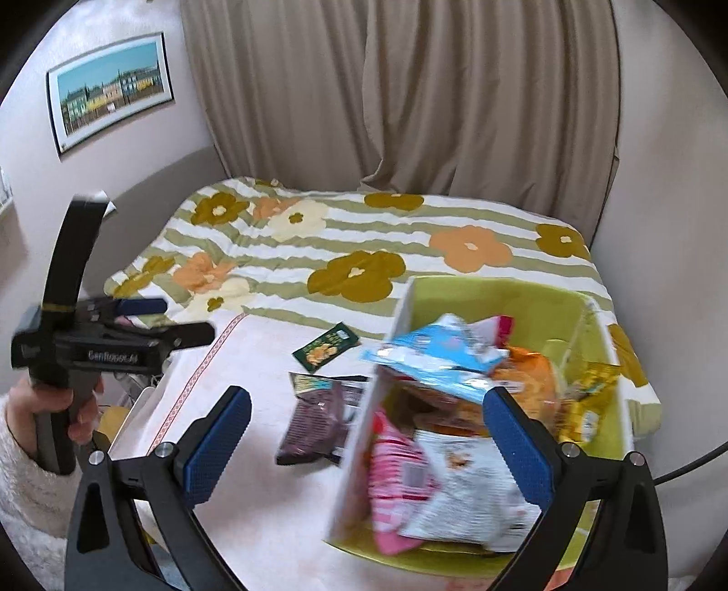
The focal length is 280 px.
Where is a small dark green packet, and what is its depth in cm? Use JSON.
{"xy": [326, 348], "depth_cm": 41.8}
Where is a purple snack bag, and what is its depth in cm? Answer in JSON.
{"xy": [318, 418], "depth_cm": 27.8}
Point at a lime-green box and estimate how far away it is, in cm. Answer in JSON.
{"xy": [541, 299], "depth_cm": 31.0}
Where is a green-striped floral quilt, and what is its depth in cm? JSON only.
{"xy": [364, 254], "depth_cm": 91.3}
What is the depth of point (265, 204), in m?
1.289
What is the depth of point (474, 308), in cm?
33.9
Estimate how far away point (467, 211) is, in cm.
103.3
